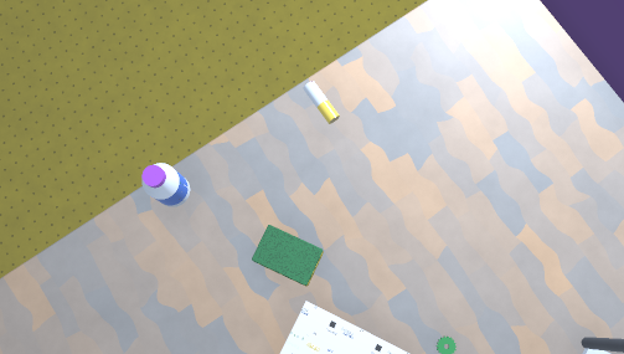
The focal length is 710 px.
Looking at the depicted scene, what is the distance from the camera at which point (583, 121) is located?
3.530ft

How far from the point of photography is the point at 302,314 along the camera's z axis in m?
1.02

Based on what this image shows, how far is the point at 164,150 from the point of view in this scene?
2.09m

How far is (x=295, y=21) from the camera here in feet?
7.04

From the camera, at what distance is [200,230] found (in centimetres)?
108.0

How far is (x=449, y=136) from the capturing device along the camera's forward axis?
108.5cm

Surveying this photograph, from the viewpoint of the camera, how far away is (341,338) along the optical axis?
100.6cm
